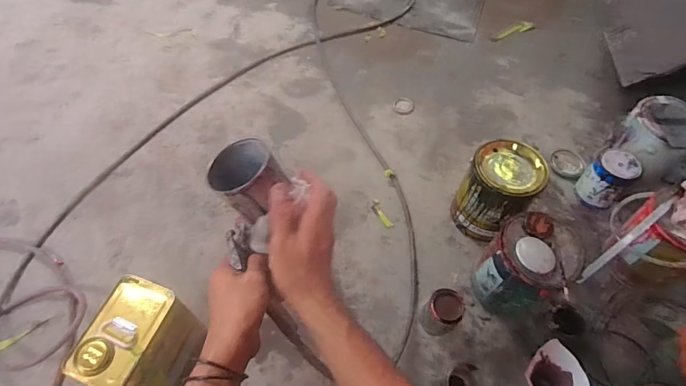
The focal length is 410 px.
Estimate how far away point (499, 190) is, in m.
0.91
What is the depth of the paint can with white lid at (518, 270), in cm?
88.4
